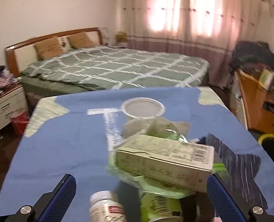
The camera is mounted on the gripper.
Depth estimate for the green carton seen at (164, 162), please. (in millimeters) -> ~166 mm
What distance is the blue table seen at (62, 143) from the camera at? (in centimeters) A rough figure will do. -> ~33 cm
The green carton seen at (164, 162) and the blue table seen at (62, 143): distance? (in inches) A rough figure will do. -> ~10 in
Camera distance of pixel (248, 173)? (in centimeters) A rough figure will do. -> ~25 cm
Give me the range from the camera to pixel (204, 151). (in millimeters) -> ~190 mm
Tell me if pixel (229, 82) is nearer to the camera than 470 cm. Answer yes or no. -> yes
